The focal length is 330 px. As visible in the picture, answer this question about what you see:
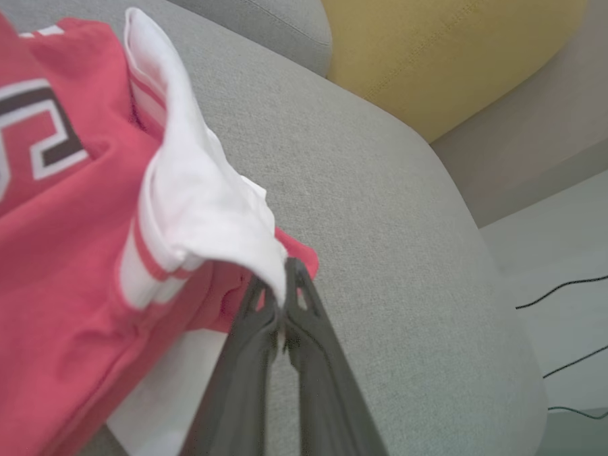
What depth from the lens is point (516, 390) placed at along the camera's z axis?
38.0 centimetres

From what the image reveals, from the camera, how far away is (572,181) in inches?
30.64

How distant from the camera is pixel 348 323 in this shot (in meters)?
0.216

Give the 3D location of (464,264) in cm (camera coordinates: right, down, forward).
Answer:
(19.8, 4.6, 42.1)

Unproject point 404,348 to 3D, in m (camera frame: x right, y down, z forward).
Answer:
(0.075, 0.090, 0.249)

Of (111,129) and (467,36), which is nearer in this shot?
(111,129)

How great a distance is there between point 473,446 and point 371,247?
0.612 feet

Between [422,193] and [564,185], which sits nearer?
[422,193]

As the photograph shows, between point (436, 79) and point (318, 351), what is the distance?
2.219 ft

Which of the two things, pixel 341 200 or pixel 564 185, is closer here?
pixel 341 200

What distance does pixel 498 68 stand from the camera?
2.112ft

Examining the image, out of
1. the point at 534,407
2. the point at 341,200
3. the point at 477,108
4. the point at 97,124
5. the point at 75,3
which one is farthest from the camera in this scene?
the point at 477,108

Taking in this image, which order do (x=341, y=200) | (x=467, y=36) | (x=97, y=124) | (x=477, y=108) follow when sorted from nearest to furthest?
(x=97, y=124)
(x=341, y=200)
(x=467, y=36)
(x=477, y=108)

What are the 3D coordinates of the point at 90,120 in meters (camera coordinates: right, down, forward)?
(-0.080, -0.041, 0.118)

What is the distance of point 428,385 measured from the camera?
0.836 ft

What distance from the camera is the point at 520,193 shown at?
2.527 ft

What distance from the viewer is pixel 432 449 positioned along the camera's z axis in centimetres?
23.1

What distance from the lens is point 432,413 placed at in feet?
0.809

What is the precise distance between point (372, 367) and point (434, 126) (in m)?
0.685

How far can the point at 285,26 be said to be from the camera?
521 mm

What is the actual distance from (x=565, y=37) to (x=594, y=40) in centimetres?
5.6

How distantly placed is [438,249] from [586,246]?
0.632 m

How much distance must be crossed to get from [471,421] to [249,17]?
1.823 ft
